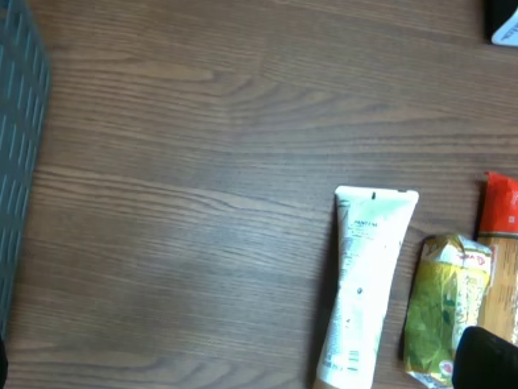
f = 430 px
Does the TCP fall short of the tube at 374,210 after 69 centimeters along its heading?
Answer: Nope.
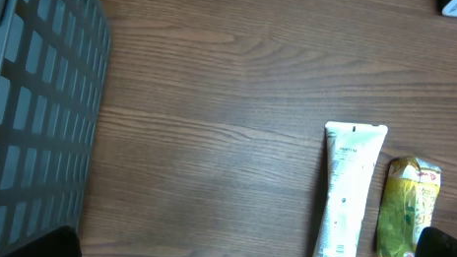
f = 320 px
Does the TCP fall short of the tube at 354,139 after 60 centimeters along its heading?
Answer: Nope.
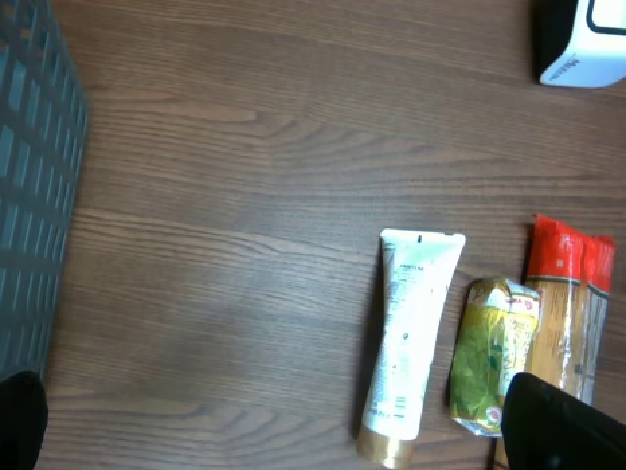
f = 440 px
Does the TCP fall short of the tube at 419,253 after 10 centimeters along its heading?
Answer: Yep.
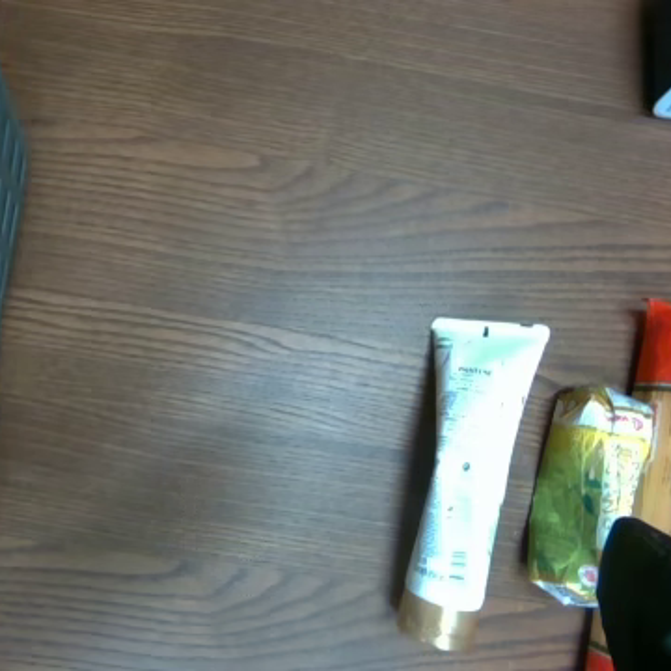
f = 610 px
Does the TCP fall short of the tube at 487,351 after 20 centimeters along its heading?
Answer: Yep.
